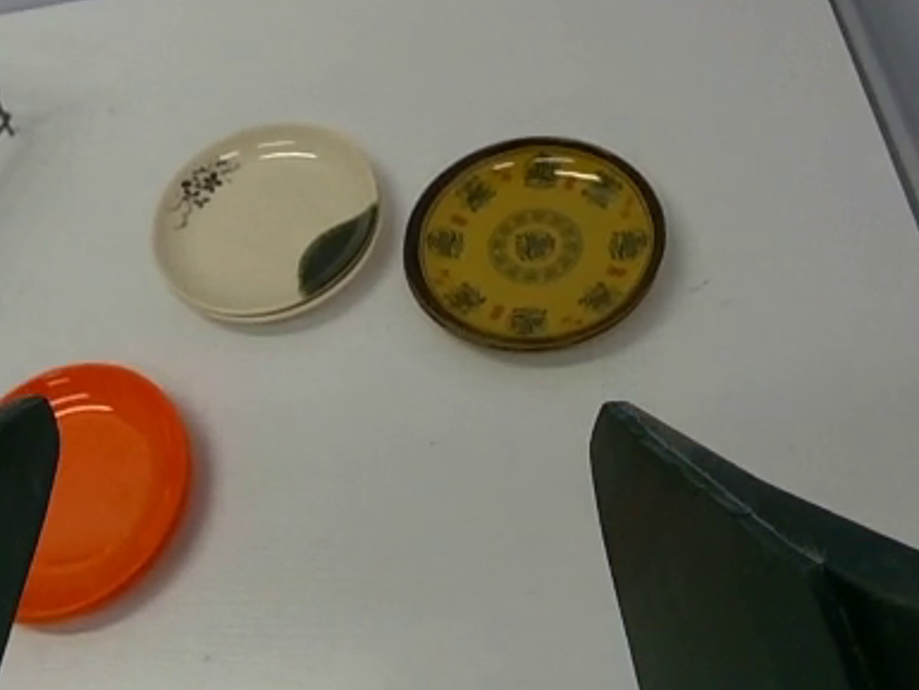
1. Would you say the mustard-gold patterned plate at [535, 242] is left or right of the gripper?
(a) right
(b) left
(a)
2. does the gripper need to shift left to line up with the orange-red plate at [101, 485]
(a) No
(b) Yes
(b)
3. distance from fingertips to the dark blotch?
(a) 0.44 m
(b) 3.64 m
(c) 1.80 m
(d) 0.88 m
(a)
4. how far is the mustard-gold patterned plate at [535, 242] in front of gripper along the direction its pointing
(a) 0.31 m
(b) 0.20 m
(a)
